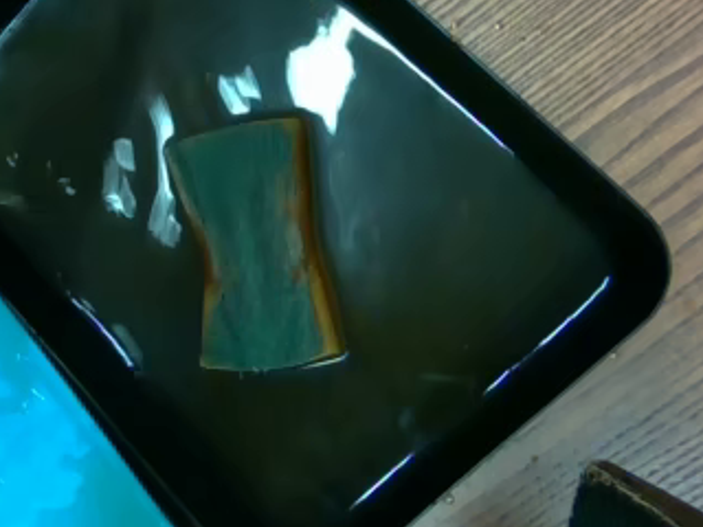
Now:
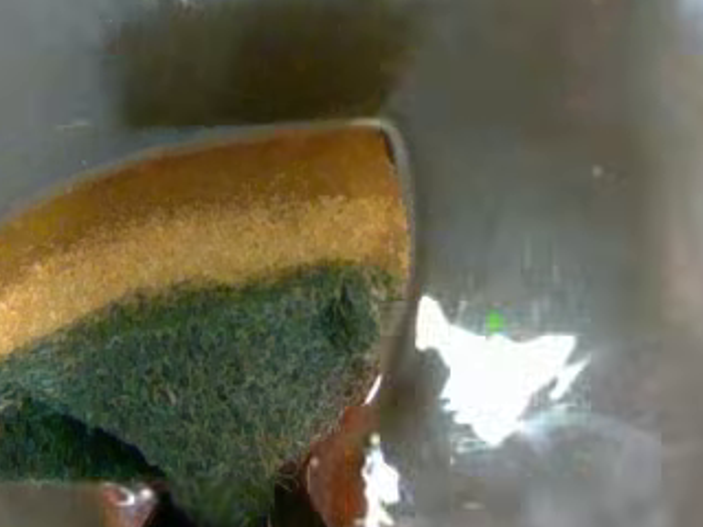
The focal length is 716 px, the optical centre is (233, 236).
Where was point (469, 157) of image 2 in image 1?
[367, 142]
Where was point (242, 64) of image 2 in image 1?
[299, 117]
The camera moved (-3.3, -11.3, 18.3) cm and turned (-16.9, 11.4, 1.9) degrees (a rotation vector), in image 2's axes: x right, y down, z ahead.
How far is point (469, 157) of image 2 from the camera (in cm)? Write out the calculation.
Match in image 1: (367, 142)
Lens distortion: small
With the camera's turn undone = (367, 142) rotated by (16.9, -11.4, -1.9) degrees = (220, -88)
Shift in x = 220 - 469 = -249 px
Pixels from centre = 220 - 233 = -13 px
Depth = (focal length × move right - pixels from centre × move ahead) / shift = (716 × (-3.3) - (-13) × 18.3) / (-249) = (-2362.8 - (-237.9)) / (-249) = -2124.9 / (-249) = 8.5 cm
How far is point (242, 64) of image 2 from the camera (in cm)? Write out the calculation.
Match in image 1: (299, 117)
Lens distortion: small
With the camera's turn undone = (299, 117) rotated by (16.9, -11.4, -1.9) degrees = (146, -120)
Shift in y = -120 - 64 = -184 px
Pixels from centre = -120 - 236 = -356 px
Depth = (focal length × move down - pixels from centre × move ahead) / shift = (716 × (-11.3) - (-356) × 18.3) / (-184) = (-8090.8 - (-6514.8)) / (-184) = -1576 / (-184) = 8.6 cm
